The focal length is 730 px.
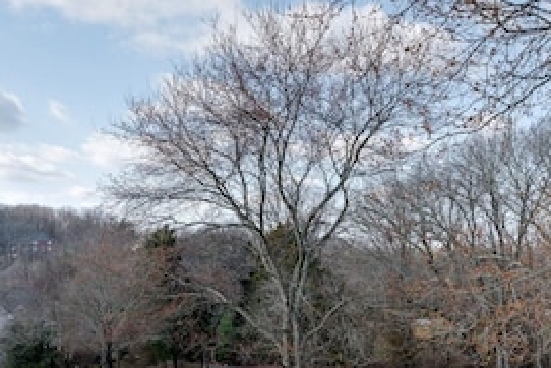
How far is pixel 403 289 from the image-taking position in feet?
82.9

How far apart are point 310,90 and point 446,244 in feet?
42.6

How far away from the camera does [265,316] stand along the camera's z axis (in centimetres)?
3054

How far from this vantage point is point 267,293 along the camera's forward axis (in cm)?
2965

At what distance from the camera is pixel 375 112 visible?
14.7 meters

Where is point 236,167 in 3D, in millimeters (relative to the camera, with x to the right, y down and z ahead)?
(-842, -313, 15405)

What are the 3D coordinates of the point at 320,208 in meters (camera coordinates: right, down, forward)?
(0.90, 0.54, 15.31)

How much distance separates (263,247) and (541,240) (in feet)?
22.0

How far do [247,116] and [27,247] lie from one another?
59.8 metres

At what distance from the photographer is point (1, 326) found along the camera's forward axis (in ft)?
199

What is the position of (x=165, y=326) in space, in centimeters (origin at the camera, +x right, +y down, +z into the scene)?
(-658, 850, 4237)

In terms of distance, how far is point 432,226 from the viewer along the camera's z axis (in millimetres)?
32123

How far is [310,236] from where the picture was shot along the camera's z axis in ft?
53.0

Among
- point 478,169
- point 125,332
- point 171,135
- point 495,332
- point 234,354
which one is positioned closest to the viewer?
point 495,332

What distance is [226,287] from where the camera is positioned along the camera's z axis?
57.3 feet

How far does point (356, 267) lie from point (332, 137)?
1836 centimetres

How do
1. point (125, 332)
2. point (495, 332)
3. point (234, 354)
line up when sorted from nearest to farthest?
point (495, 332) < point (125, 332) < point (234, 354)

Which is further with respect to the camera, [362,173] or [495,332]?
[362,173]

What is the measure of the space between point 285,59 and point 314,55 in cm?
56

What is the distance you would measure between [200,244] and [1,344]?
41536mm

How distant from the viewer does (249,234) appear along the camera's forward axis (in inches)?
635

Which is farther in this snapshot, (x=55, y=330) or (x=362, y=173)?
(x=55, y=330)

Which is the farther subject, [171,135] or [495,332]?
[171,135]
